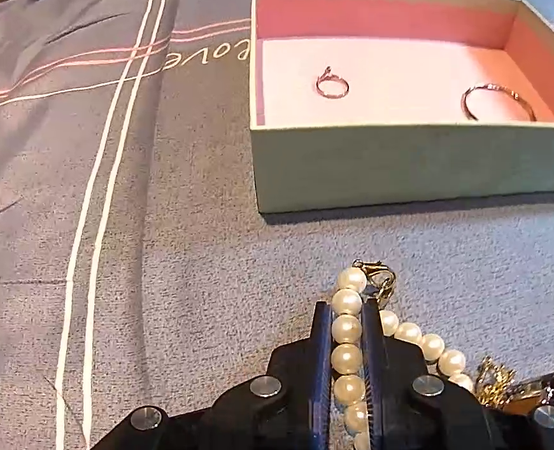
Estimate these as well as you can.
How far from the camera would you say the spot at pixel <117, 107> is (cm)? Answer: Estimated at 23.5 cm.
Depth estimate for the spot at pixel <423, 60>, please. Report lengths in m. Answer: It's 0.237 m away.
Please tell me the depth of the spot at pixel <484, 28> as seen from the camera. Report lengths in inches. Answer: Somewhere near 9.4 in.
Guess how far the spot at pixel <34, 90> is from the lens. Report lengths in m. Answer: 0.251 m, roughly.
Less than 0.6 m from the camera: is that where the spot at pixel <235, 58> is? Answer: Yes
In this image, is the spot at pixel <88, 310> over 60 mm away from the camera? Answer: Yes
